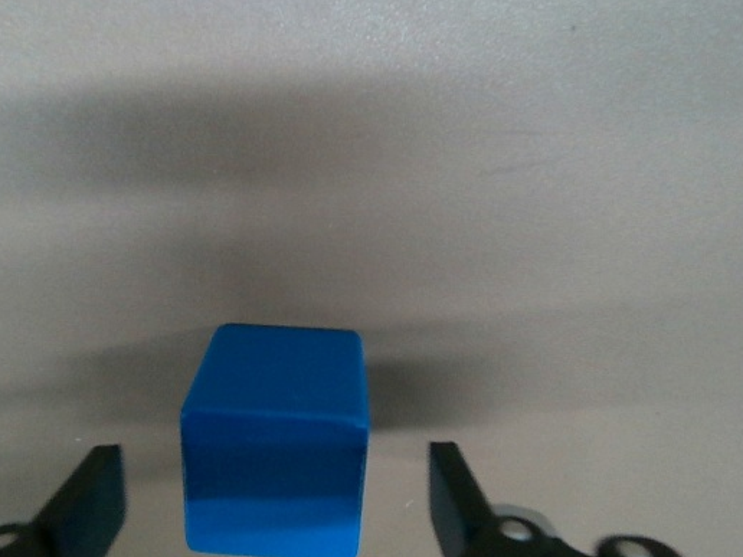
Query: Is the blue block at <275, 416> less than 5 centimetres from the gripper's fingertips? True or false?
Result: true
